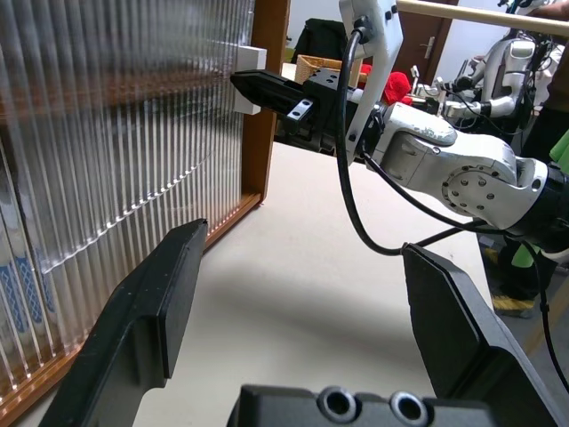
[request] What is the depth value of pixel column 146, row 14? Roughly is fine. Don't use digits.
[reply] twenty centimetres
[request] Between pixel column 353, row 350 and pixel column 484, row 375, which is at greater depth?
[reply] pixel column 353, row 350
[request] How far away does pixel column 58, row 61 sit from the point where this was shot? Roughly is fine. Don't use digits.
[reply] sixteen centimetres
[request] Distance from camera: which is greater, pixel column 225, row 107 or pixel column 407, row 414?
[reply] pixel column 225, row 107
[request] From this vantage point, how far off is pixel column 554, row 406? Roughly is fine. Don't use digits.
[reply] six centimetres
[request] dist pixel column 407, row 414 to pixel column 58, row 61? Roughly is fine. Don't use digits.
[reply] nineteen centimetres
